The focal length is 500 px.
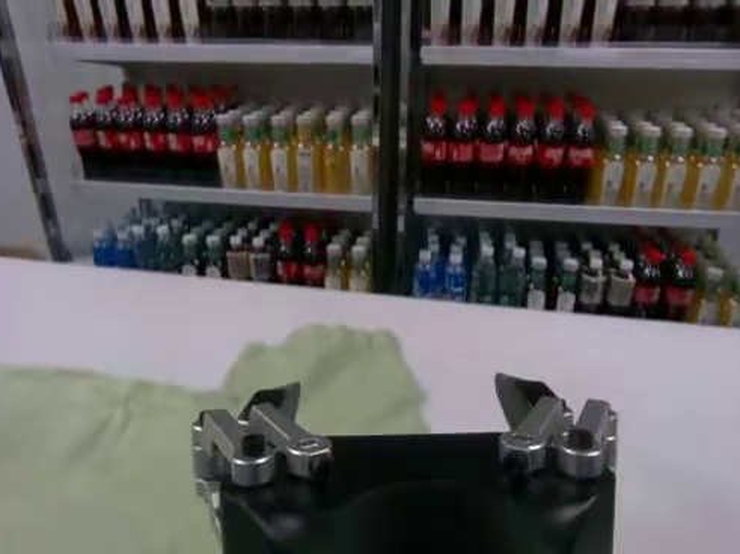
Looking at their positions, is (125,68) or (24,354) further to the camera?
(125,68)

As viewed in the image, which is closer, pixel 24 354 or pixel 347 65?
pixel 24 354

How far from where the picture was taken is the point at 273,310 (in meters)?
0.577

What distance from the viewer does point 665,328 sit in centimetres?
53.4

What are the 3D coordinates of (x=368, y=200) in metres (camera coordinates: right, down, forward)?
(-0.003, -0.198, 1.310)

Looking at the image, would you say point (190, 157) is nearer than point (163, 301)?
No

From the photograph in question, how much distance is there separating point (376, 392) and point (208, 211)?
4.515ft

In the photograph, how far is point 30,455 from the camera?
373mm

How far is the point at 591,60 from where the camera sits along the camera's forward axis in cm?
110.6

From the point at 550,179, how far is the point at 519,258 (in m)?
0.212

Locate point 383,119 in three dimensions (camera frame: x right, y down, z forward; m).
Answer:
(0.032, -0.360, 1.146)

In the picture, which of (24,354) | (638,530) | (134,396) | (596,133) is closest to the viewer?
(638,530)

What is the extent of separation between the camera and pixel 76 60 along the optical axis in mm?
1382

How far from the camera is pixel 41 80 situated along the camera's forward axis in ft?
4.491

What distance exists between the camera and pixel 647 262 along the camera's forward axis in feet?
4.068

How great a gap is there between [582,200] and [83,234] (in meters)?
1.453

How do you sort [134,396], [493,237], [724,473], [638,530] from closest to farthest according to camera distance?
[638,530], [724,473], [134,396], [493,237]

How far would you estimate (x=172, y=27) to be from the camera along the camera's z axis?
1290 mm

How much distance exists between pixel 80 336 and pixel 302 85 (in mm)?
1205

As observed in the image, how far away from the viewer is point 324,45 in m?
1.244

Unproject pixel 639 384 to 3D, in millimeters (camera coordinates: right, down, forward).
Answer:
(248, 99, 446)

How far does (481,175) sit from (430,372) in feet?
2.969

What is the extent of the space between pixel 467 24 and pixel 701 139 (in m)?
0.605
